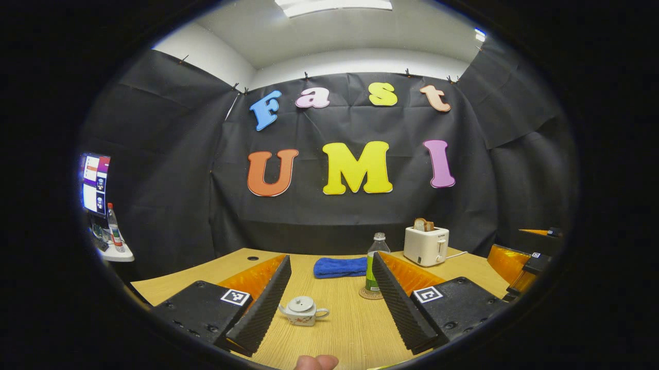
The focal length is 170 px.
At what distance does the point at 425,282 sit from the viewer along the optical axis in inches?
3.11

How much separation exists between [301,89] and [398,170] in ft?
3.04

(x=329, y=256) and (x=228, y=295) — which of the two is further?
(x=329, y=256)

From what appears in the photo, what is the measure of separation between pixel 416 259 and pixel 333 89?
1209 mm

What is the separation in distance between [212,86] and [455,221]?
1.88m

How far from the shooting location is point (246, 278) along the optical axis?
3.52 inches

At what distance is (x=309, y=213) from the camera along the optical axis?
0.78m

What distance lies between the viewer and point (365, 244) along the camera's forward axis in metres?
0.73

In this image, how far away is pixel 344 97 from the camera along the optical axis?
35.85 inches

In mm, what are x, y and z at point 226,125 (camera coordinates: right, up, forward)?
(-741, 519, 920)

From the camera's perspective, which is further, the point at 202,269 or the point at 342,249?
the point at 342,249

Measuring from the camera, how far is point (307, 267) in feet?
1.94

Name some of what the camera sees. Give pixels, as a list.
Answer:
- water bottle (371, 279)

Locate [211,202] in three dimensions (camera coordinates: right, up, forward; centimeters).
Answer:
(-72.2, -9.1, 80.9)

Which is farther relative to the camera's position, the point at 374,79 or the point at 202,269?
the point at 374,79

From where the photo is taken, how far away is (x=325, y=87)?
37.72 inches

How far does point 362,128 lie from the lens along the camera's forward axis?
2.760 feet

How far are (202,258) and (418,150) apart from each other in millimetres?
1410
